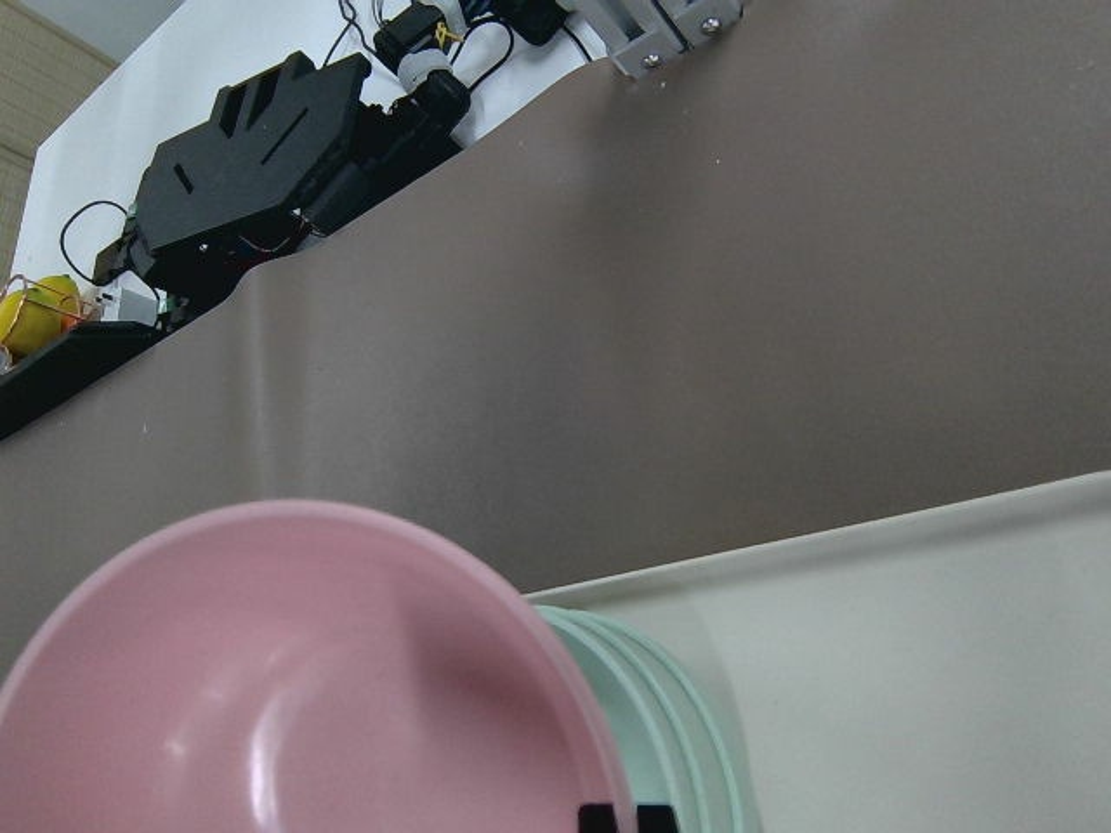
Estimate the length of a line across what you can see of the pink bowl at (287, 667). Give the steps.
Actual span ≈ 13.5 cm
Opposite edges: (16, 667), (575, 667)
Span in pixels = 575 - 16 = 559 px
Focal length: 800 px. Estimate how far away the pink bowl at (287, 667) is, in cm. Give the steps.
Distance from the camera = focal length * actual span / span in pixels = 800 * 13.5 / 559 = 19.3 cm
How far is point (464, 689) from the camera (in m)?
0.20
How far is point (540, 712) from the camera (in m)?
0.19
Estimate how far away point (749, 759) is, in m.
0.30
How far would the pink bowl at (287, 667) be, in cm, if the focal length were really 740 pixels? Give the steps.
Distance from the camera = focal length * actual span / span in pixels = 740 * 13.5 / 559 = 17.9 cm
